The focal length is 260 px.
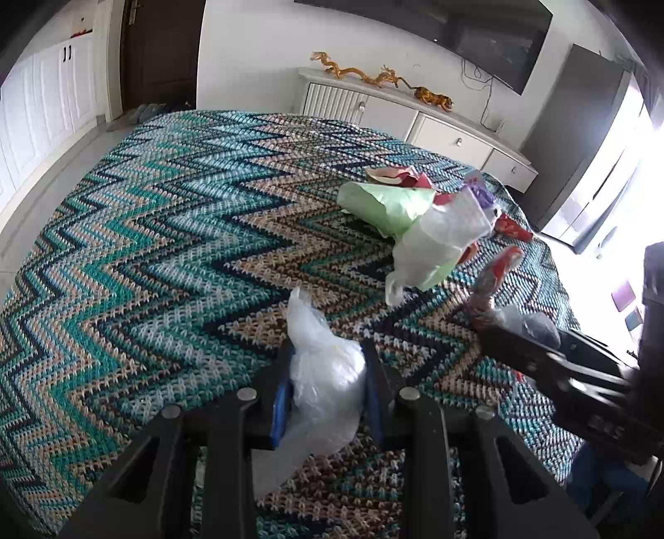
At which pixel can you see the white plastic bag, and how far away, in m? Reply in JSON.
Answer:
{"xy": [324, 373], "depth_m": 0.092}

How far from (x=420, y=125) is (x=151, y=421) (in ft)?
4.943

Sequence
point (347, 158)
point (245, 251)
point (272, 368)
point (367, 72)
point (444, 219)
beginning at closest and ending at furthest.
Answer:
point (272, 368)
point (444, 219)
point (245, 251)
point (347, 158)
point (367, 72)

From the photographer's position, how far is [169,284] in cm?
12.8

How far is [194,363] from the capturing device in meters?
0.108

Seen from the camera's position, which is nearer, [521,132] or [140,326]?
[140,326]

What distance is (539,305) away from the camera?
0.193m

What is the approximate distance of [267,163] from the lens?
217mm

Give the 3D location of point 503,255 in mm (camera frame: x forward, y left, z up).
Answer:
(132, -109, 15)

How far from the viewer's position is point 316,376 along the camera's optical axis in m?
0.091

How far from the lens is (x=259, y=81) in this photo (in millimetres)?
1073

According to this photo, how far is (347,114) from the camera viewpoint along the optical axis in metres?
1.077

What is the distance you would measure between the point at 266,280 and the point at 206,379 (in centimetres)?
6.6

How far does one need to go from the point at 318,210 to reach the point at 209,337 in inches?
4.85

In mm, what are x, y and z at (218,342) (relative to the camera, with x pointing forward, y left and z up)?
(117, 55, -32)

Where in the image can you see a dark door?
(162, 54)

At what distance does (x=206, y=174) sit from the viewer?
0.192m

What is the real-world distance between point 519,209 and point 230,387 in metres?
0.422

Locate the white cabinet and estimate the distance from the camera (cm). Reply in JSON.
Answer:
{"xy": [415, 120], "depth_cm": 112.0}

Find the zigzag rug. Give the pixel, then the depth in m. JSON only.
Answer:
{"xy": [166, 257], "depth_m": 0.138}
